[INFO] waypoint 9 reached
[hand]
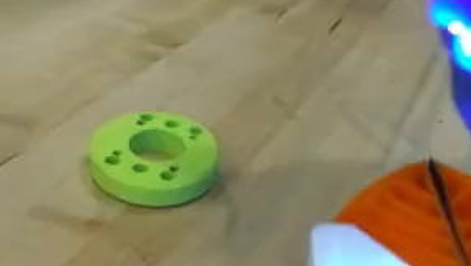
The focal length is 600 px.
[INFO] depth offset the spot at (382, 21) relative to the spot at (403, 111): 6.9 in
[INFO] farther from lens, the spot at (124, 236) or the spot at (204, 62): the spot at (204, 62)
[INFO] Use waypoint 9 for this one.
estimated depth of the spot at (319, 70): 23.4 in
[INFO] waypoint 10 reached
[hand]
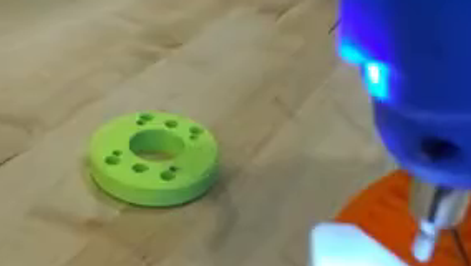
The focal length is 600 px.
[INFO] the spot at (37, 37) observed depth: 22.4 in
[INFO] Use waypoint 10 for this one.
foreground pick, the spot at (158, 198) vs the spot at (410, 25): the spot at (410, 25)
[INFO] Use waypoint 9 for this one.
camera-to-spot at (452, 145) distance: 20.2 in
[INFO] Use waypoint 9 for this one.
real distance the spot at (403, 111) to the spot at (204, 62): 7.5 in
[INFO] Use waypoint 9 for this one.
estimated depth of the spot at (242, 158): 18.0 in
